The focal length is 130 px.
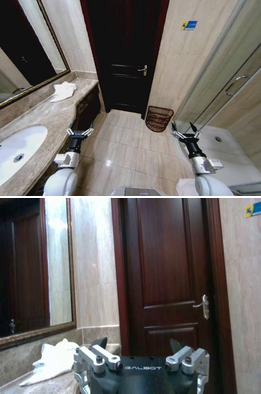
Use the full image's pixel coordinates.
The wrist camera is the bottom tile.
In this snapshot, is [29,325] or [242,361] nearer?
[242,361]

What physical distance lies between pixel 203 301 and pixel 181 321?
8.44 inches

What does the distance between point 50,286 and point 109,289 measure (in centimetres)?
63.5

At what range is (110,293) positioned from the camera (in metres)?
1.205

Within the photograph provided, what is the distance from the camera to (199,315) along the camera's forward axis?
1.103m

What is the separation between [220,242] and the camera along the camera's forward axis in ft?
3.193

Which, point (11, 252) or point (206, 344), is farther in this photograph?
point (11, 252)

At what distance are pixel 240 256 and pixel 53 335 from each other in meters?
1.388

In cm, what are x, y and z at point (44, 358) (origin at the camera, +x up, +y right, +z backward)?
(-26.8, -51.4, -78.4)

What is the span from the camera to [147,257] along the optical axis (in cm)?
122.8

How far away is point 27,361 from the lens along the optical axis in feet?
2.481

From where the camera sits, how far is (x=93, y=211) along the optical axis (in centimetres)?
126.8

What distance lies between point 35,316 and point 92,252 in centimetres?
90.1

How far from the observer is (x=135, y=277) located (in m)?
1.253

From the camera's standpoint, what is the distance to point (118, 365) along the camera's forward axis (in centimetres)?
13.2

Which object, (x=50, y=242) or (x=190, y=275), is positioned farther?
(x=50, y=242)

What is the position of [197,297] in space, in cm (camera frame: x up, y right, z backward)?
(0.0, 54.1, -111.1)
